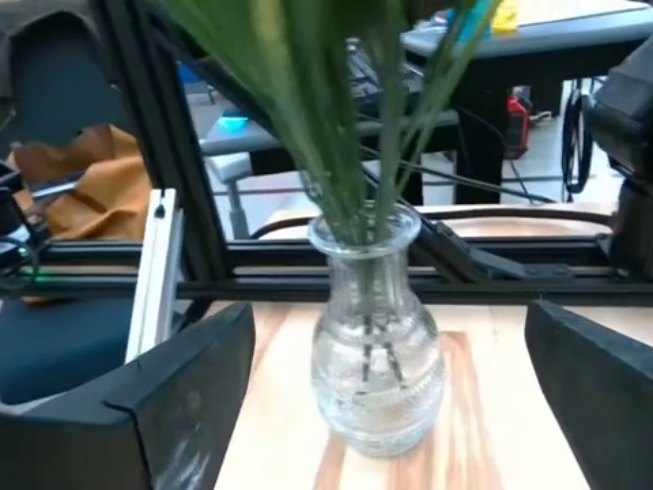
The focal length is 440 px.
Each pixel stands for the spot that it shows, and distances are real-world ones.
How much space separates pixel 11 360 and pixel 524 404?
0.911 meters

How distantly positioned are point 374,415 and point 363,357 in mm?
34

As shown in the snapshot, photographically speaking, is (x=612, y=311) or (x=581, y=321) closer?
(x=581, y=321)

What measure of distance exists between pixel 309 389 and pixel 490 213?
0.273 metres

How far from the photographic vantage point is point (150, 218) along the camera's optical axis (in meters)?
0.353

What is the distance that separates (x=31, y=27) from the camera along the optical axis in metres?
1.044

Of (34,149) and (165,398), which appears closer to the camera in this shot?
(165,398)

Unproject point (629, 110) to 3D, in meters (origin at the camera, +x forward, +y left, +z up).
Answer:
(0.268, -0.194, 0.086)

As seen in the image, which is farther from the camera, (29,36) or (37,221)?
(29,36)

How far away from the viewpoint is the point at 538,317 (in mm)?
97

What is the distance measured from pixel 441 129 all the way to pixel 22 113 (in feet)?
3.130

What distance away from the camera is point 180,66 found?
32.2 cm

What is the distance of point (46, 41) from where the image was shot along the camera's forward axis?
106.1cm

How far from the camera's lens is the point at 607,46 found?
55.2cm

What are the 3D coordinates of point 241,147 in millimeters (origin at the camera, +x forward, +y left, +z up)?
(633, 120, 138)

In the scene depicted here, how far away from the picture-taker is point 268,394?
298mm

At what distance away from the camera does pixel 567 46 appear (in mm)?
557
